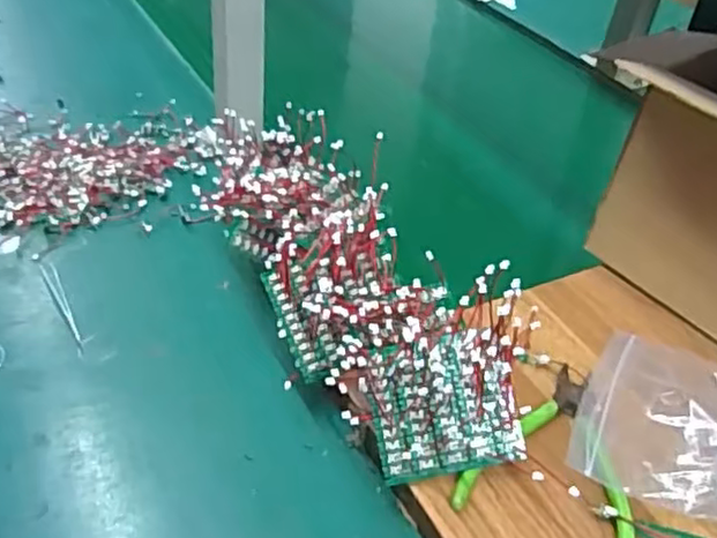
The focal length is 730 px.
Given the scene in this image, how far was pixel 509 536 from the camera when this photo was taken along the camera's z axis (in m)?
0.432

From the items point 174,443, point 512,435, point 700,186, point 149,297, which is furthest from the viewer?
point 149,297

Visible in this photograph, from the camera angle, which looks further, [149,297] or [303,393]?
[149,297]

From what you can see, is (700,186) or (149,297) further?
(149,297)

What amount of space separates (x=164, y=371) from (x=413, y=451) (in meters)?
0.206

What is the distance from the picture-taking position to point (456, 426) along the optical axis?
0.451 m

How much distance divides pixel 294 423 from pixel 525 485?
0.158 m

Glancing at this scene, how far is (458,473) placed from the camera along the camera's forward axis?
452mm

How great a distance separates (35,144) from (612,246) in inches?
22.19

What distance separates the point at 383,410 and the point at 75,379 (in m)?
0.237

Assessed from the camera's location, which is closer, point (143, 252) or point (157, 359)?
point (157, 359)

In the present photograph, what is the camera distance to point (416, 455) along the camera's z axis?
0.448 metres

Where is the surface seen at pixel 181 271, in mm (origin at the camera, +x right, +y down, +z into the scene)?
(-154, 3, 632)

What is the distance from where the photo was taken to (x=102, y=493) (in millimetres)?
458

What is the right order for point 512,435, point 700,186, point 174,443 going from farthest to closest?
point 700,186, point 174,443, point 512,435

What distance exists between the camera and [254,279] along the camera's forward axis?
24.78 inches

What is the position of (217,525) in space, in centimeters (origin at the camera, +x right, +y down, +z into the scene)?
(-8.7, 15.9, 44.8)

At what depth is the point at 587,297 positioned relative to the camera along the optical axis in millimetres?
606

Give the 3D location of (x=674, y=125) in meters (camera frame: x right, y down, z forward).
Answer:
(0.229, -0.104, 0.543)

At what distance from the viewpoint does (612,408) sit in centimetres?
50.1

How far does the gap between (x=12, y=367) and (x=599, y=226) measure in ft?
1.574

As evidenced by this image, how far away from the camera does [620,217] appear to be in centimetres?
60.8

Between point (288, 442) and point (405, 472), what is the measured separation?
90 millimetres
